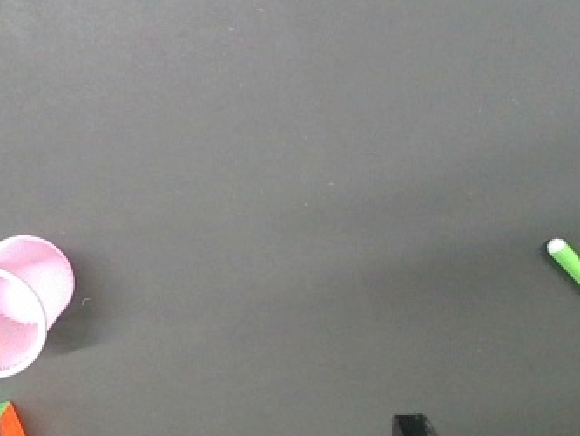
Query: What's the distance to point (465, 340) from the camera position? A rough figure will do.
Result: 61 centimeters
Query: Say whether point (60, 384) is located less than 30 centimeters from the camera that shot this. Reply YES or NO.
Result: NO
Query: how far away is point (225, 241) from point (363, 18)
A rough figure will do.
Result: 22 centimeters
Query: What's the distance between point (465, 340) and point (190, 135)? A rough figure will do.
Result: 30 centimeters
Query: Next, the distance between point (60, 384) and point (20, 225). A rough figure will do.
Result: 15 centimeters
Query: Depth estimate for point (190, 135), please. A rough figure will do.
Result: 56 centimeters
